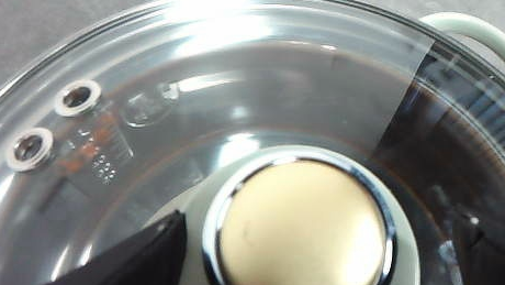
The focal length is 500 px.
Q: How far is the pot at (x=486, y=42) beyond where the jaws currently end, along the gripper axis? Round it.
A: I'd say 13cm.
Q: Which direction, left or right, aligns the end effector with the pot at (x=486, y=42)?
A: Confirmed: right.
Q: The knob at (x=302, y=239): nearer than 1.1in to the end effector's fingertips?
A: yes
